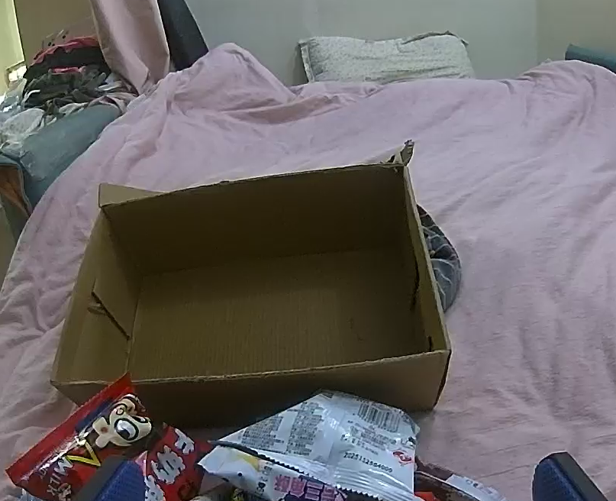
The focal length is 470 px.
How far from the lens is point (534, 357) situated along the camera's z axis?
1.189ft

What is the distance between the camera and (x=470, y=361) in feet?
1.226

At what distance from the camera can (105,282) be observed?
0.402m

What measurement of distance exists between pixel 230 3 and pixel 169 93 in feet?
2.808

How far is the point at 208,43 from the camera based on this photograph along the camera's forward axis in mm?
1670

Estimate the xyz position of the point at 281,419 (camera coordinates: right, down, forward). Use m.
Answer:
(-0.017, 0.099, 0.266)

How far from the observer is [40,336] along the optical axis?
51.2 cm

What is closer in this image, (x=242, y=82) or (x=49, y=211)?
(x=49, y=211)

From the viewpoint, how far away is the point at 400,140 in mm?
910

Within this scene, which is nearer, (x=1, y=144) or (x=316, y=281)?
(x=316, y=281)

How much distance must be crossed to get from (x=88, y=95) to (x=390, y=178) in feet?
2.966

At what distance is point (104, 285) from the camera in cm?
40.1

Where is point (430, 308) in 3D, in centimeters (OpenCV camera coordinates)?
(8.5, 3.9, 32.0)

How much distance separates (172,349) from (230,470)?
0.215 m

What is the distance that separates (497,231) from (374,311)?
0.763 feet

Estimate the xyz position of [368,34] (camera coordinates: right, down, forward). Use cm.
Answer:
(21.7, -84.6, 168.8)

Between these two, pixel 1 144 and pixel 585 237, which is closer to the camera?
pixel 585 237

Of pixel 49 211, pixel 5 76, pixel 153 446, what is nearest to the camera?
pixel 153 446

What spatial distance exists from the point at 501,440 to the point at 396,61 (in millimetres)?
1555

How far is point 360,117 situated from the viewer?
107.7 centimetres

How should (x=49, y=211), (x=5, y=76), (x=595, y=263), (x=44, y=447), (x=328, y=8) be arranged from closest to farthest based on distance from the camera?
1. (x=44, y=447)
2. (x=595, y=263)
3. (x=49, y=211)
4. (x=328, y=8)
5. (x=5, y=76)

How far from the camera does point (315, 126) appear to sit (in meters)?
1.080

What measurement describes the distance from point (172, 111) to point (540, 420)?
0.948m
